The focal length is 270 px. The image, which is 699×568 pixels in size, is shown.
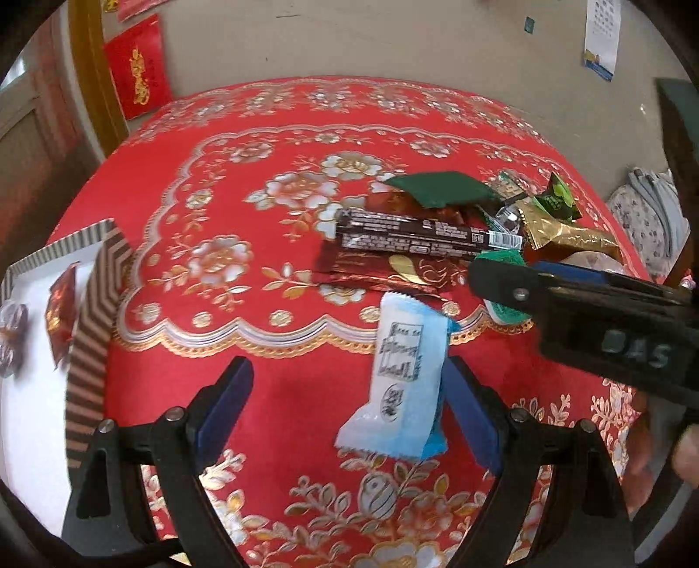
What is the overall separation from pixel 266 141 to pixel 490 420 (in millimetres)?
313

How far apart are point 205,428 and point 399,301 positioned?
11.2 cm

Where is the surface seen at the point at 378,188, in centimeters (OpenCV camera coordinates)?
(2.8, -8.6, 22.0)

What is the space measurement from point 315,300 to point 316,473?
0.10 meters

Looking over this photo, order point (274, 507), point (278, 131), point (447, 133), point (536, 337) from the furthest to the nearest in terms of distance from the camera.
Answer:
point (447, 133) > point (278, 131) > point (536, 337) > point (274, 507)

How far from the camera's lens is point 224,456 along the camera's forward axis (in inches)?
4.16

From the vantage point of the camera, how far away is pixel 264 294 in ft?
0.52

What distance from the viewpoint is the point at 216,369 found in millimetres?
130

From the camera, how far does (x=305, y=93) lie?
14.53 inches

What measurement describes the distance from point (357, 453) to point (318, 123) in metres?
0.34

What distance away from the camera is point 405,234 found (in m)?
0.16

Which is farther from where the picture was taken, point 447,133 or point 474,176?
point 447,133

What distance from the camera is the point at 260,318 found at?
149mm

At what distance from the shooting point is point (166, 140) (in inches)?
11.07

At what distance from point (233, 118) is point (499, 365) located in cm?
42.4

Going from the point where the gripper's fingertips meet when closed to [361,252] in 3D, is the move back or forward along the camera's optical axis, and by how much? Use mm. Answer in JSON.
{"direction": "forward", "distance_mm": 39}

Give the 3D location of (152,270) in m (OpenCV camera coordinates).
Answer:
(-0.144, -0.013, 0.162)

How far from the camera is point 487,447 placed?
6.4 centimetres

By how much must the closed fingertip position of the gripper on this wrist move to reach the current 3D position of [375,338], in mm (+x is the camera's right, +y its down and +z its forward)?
(16, -7, 16)

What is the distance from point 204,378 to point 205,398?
0.06 m

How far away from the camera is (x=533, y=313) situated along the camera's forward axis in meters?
0.09

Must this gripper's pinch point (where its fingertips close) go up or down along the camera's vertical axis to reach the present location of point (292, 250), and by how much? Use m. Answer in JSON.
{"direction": "up", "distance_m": 0.060}

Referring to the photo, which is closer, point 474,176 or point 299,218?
point 299,218

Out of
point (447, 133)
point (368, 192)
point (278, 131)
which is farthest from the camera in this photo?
point (447, 133)

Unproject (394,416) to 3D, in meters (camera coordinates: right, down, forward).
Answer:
(0.021, 0.056, 0.108)

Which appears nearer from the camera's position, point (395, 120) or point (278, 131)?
point (278, 131)

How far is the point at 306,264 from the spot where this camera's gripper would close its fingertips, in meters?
0.07
